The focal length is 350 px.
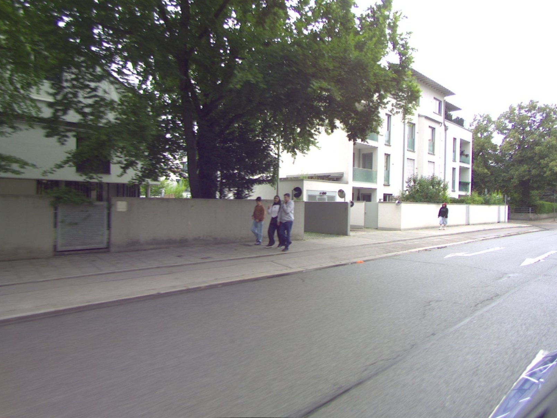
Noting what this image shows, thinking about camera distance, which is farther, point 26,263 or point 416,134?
point 416,134

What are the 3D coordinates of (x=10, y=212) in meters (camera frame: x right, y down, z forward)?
(-6.09, 0.07, 7.48)

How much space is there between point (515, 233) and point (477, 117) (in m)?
30.1

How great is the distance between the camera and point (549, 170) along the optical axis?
4087 cm

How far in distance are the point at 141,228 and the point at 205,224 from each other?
2121 millimetres

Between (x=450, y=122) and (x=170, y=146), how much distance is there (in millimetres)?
30872

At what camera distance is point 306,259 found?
9.70 metres

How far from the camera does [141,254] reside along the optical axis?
8.85 m

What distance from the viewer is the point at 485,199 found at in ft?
103

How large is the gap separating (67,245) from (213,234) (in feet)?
14.2

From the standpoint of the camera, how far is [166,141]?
1082 cm

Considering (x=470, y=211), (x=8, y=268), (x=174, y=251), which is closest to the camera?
(x=8, y=268)

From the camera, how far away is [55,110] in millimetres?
6752

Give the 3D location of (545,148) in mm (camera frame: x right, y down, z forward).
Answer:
(29314, -6391, 40034)

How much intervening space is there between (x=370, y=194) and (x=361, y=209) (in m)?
8.27

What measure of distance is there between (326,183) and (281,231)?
10.7 metres

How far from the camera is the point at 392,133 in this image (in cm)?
2650

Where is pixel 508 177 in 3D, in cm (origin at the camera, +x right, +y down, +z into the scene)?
(2832, -371, 4473)

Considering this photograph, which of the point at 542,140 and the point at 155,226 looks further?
the point at 542,140

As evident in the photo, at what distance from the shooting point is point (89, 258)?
317 inches

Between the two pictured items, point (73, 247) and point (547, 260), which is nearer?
point (73, 247)

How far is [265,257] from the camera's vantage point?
966 centimetres

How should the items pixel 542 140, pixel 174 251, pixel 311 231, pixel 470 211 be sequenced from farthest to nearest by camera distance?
1. pixel 542 140
2. pixel 470 211
3. pixel 311 231
4. pixel 174 251
